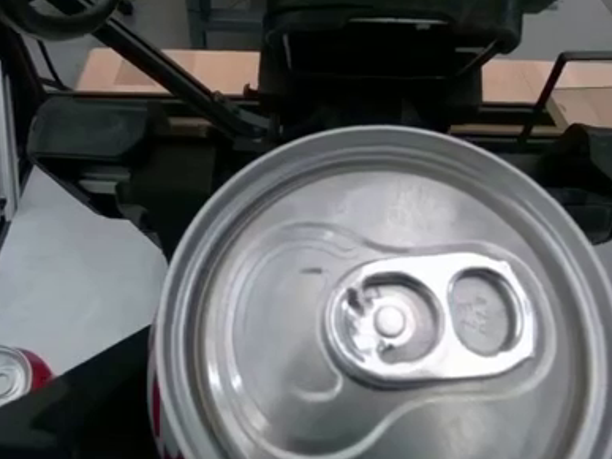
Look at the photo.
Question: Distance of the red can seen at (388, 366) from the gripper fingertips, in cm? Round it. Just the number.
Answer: 5

